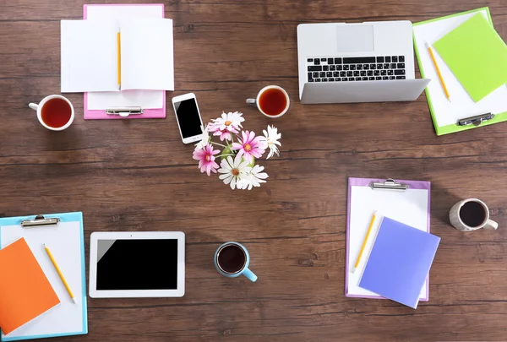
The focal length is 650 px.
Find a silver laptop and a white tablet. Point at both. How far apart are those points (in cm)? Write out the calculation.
Silver laptop: pixel (357, 62), depth ≈ 176.7 cm
White tablet: pixel (137, 264), depth ≈ 171.8 cm
Gap across the image ≈ 79.5 cm
Depth gap = 176.7 − 171.8 = 4.9 cm
Total distance = √(gap across the image² + depth gap²) = √(79.5² + 4.9²) = 79.7 cm
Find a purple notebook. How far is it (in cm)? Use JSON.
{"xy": [400, 262], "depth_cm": 173.9}
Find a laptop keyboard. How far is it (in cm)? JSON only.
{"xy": [356, 68], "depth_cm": 176.7}
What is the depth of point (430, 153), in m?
1.77
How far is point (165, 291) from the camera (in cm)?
172.4
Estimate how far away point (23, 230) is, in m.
1.73
